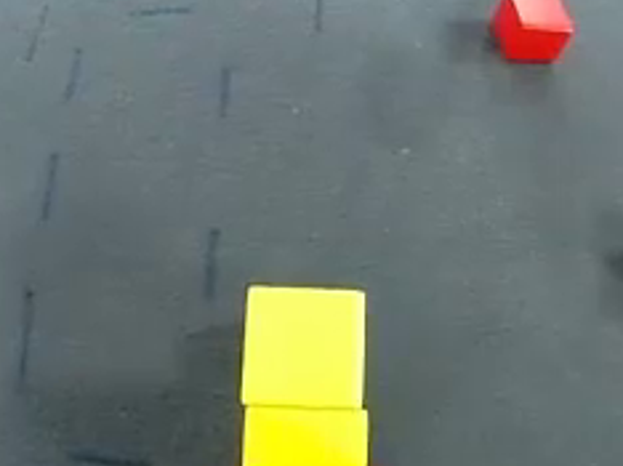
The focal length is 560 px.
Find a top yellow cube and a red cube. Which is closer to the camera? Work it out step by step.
Top yellow cube: at (302, 352), depth ~ 14.0 cm
Red cube: at (533, 25), depth ~ 24.7 cm
Compare the depths: 14.0 < 24.7
Answer: top yellow cube
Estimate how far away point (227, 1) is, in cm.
28.2
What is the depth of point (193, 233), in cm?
24.3
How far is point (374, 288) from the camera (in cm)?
23.8
